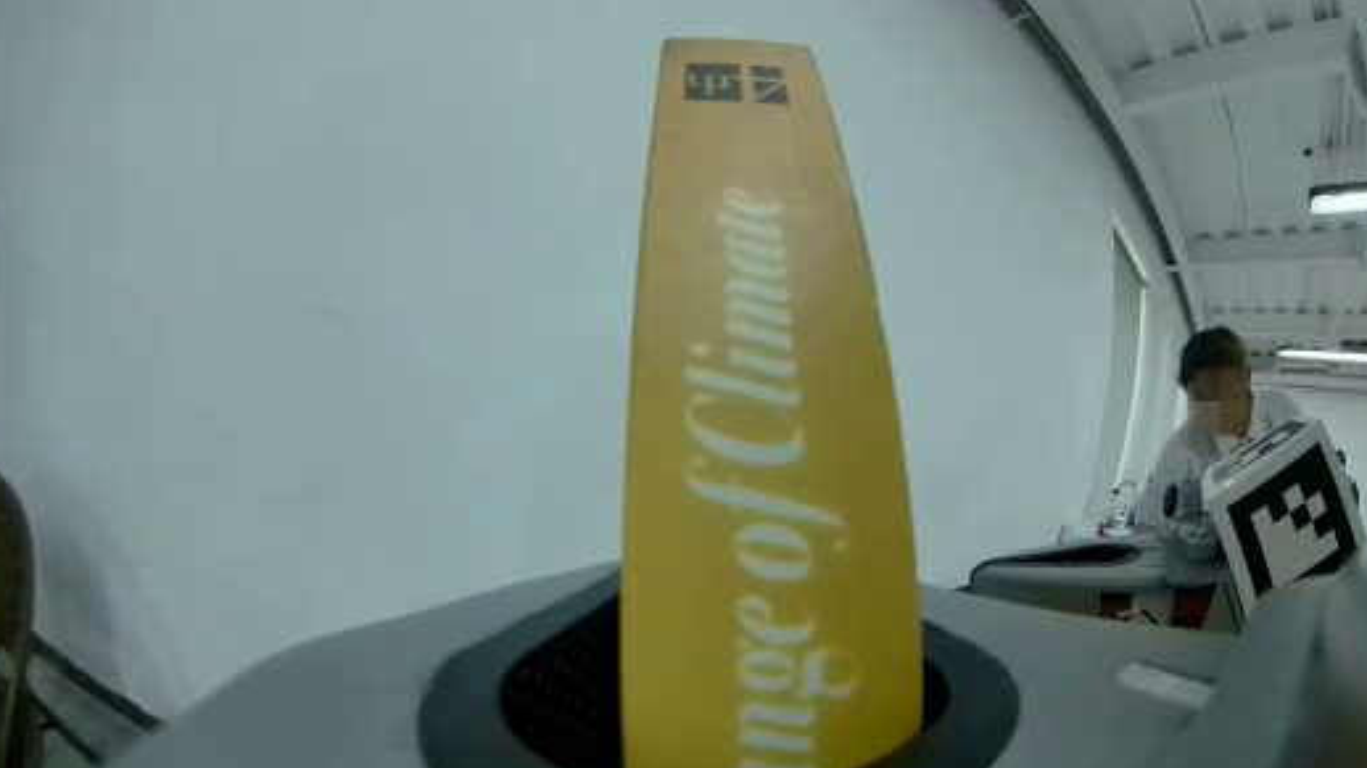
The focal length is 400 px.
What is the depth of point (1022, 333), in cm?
97.4
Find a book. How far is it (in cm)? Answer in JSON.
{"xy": [763, 418], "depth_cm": 7.5}
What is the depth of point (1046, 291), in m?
1.041
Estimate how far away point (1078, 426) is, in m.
1.206
